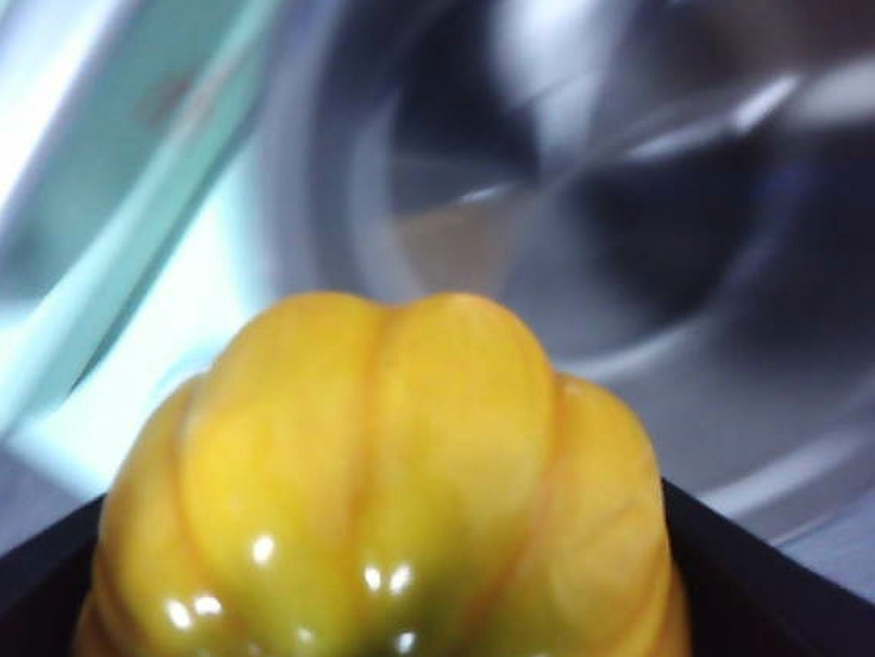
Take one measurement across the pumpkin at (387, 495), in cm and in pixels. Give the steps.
True size: about 7.0 cm
Opposite edges: (110, 495), (660, 495)
Apparent size = 660 - 110 = 550 px
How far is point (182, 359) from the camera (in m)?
0.23
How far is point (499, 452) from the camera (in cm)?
7.9
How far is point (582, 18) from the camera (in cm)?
19.8
